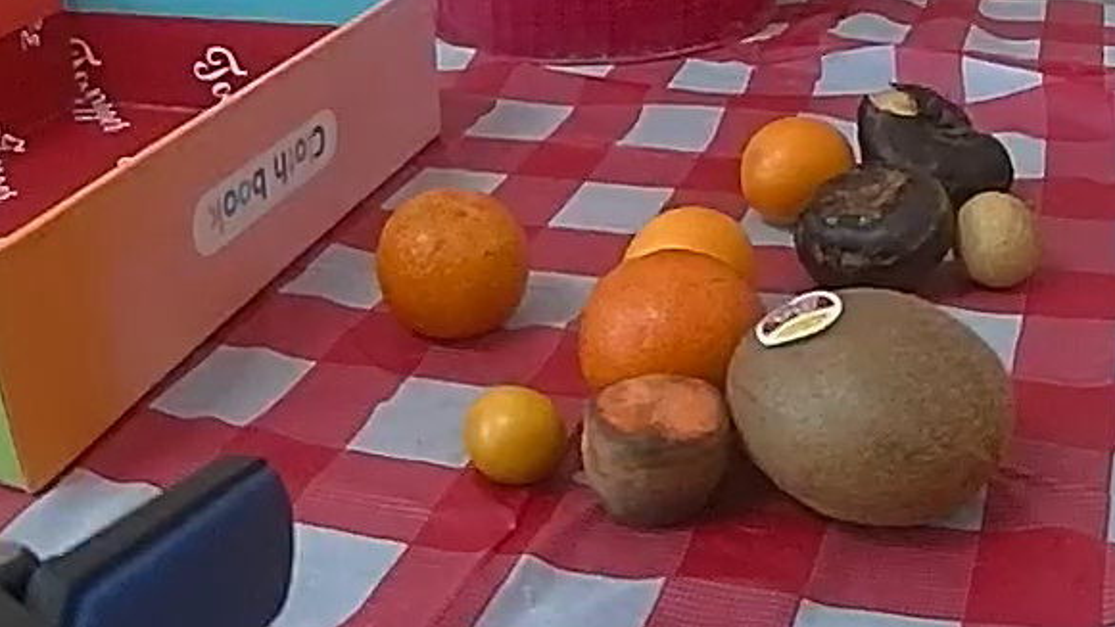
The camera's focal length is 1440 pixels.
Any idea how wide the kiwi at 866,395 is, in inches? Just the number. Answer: 2.1
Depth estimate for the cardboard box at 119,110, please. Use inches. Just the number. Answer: 19.5
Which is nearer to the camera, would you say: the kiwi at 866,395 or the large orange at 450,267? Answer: kiwi
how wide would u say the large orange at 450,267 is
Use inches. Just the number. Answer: 1.4
